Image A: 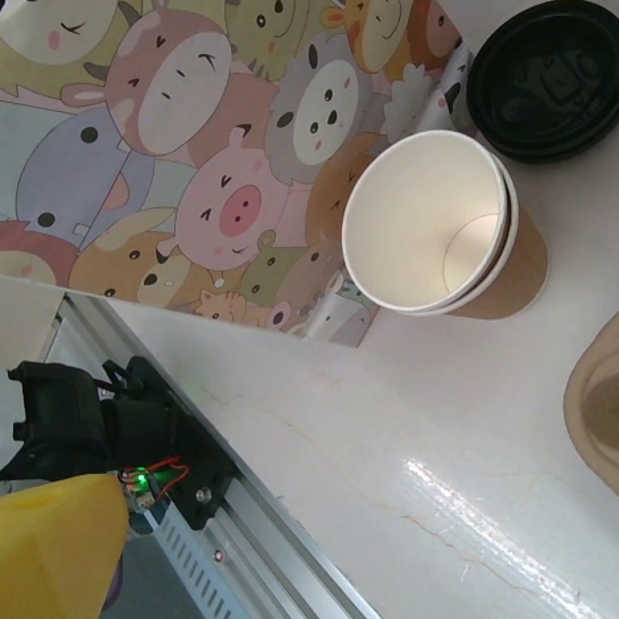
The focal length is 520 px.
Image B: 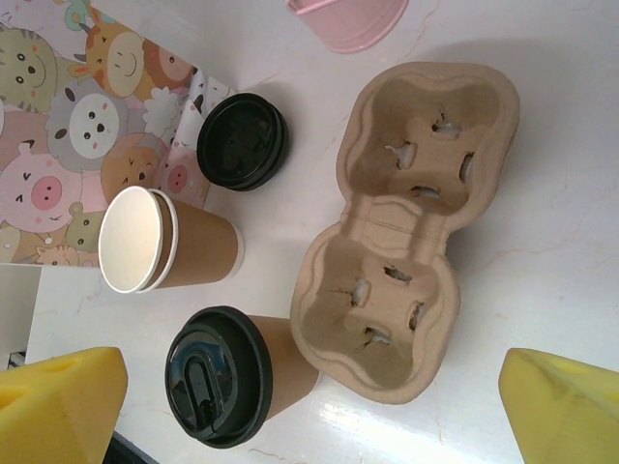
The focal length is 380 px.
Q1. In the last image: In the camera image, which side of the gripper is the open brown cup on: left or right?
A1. left

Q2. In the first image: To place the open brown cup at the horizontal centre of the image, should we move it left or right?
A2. left

